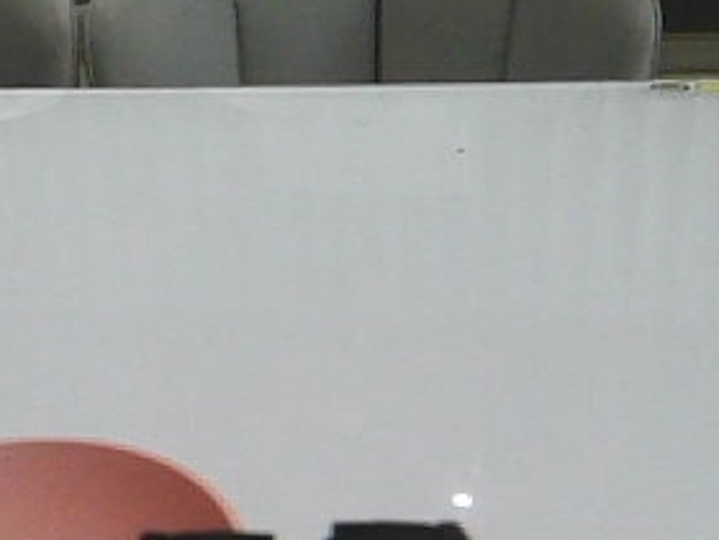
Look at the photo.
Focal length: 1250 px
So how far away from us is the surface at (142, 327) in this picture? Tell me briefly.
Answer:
Looks like 55.8 centimetres.
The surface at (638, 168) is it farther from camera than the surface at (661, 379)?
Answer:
yes
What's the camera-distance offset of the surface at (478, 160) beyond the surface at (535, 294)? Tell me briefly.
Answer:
15.0 centimetres more distance.
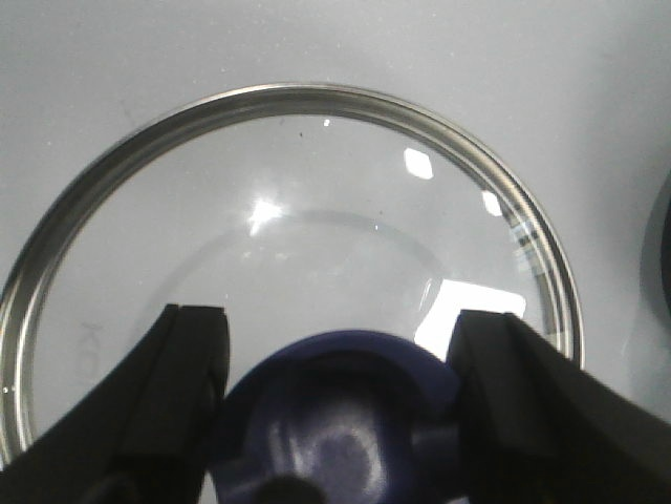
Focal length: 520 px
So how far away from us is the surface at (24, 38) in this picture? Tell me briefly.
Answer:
Looks like 20.2 centimetres.
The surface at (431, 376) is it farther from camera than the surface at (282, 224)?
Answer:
no
